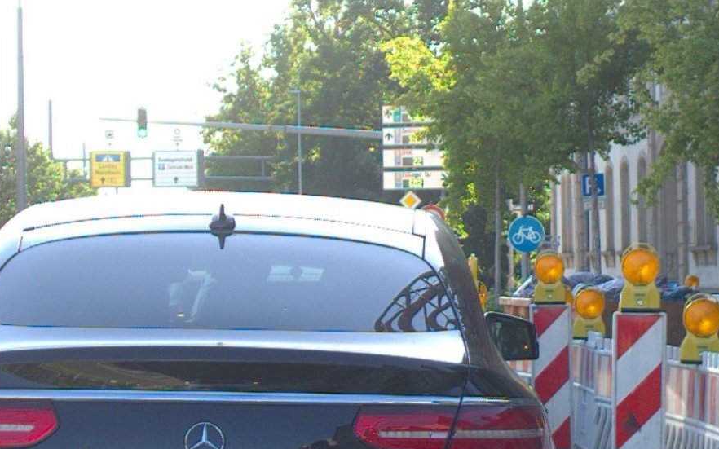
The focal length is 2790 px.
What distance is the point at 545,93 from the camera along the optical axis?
144 feet

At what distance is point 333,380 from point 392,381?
0.17 meters

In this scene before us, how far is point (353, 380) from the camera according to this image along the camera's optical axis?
708 centimetres

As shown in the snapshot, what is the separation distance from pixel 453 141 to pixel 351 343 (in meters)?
53.1

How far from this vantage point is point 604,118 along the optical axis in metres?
43.7

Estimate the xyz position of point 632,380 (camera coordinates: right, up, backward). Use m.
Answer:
(1.71, -0.97, -17.46)

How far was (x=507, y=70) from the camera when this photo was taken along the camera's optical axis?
2106 inches

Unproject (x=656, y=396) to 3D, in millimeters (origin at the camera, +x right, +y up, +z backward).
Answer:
(1627, -938, -15302)

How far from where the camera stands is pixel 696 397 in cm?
1541

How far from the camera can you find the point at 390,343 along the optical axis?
721 centimetres

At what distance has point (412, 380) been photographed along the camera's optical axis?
23.2ft

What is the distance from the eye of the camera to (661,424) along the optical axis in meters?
15.3

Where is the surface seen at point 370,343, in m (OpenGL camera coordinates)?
(0.03, -0.31, -7.24)

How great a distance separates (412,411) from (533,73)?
1461 inches

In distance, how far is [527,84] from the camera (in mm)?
44051
